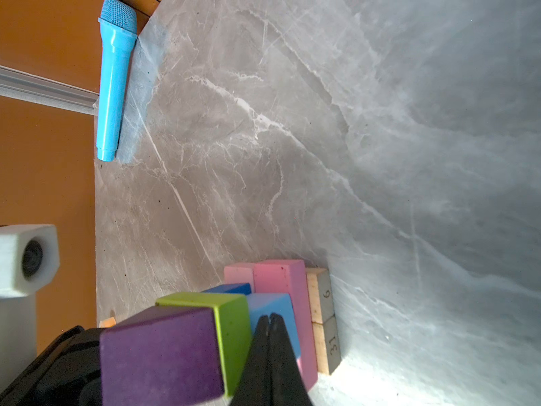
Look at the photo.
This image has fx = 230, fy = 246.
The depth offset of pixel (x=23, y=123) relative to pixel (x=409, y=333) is 15.1 inches.
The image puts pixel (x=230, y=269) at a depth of 6.0 inches.
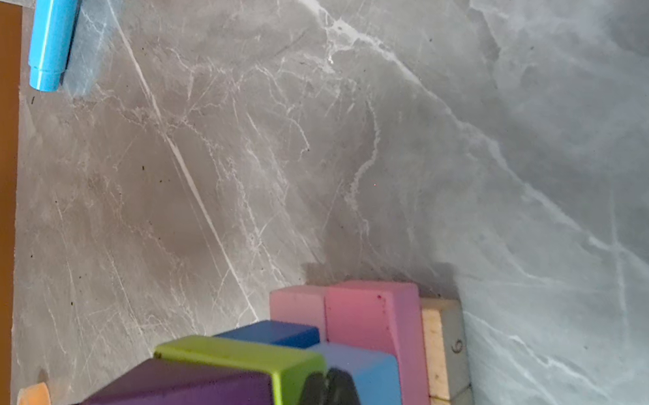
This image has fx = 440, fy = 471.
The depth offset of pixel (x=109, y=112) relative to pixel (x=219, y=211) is 4.2 inches.
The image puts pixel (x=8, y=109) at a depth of 23.1 inches.
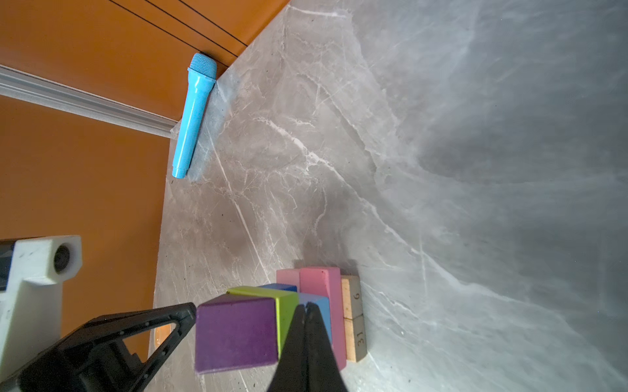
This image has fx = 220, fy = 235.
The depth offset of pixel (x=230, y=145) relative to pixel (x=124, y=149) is -9.5 inches.
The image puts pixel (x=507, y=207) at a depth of 4.4 inches.
